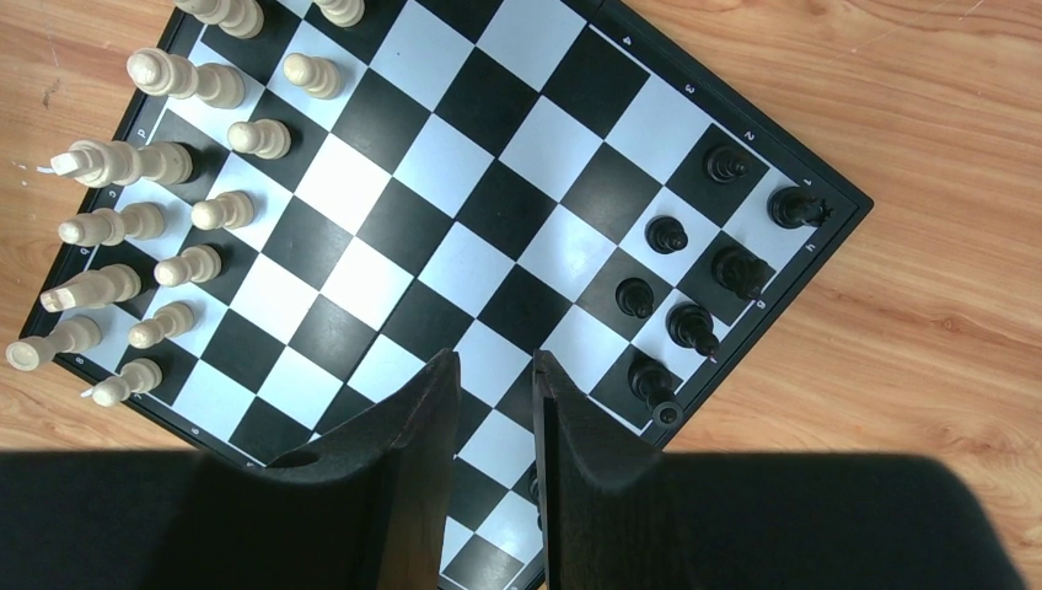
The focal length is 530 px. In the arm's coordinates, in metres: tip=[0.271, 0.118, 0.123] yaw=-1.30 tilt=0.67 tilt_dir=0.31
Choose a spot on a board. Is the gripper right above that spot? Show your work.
Board: at (519, 129)
Spot straight below the gripper: (509, 296)
Error right in the picture ≈ 0.004 m
Error up in the picture ≈ 0.071 m
Picture right, in the arm's axes = (cos(yaw), sin(yaw)) = (cos(-1.30), sin(-1.30)) = (0.267, -0.964)
Picture up, in the arm's axes = (-sin(yaw), cos(yaw)) = (0.964, 0.267)
Move = error right × picture right + error up × picture up = 0.004 × (0.267, -0.964) + 0.071 × (0.964, 0.267) = (0.070, 0.015) m
Target = tip + move = (0.271, 0.118) + (0.070, 0.015) = (0.341, 0.133) m
Length of the move = √(0.070² + 0.015²) = 0.072 m
Lined up (within 0.02 m)? 0.072 ≥ 0.02, so no
